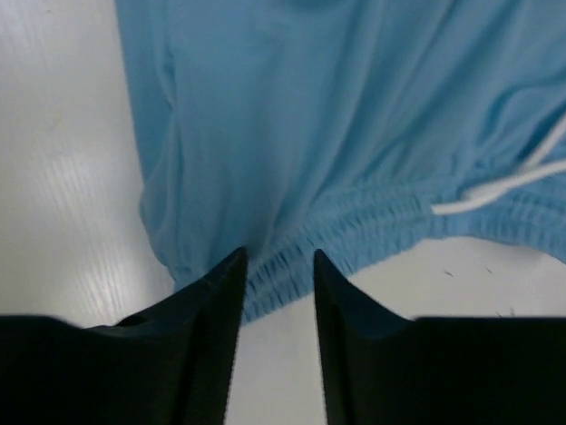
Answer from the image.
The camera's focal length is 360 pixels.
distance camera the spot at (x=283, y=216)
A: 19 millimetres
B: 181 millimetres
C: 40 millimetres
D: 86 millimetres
B
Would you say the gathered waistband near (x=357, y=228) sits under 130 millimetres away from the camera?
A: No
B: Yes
A
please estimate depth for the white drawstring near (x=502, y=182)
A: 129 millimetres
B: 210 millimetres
B
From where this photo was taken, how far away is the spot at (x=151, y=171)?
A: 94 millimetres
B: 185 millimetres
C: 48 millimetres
B
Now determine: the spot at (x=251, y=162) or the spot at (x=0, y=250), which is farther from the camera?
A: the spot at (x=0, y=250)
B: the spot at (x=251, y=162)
A
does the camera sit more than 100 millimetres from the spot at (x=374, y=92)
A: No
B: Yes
B
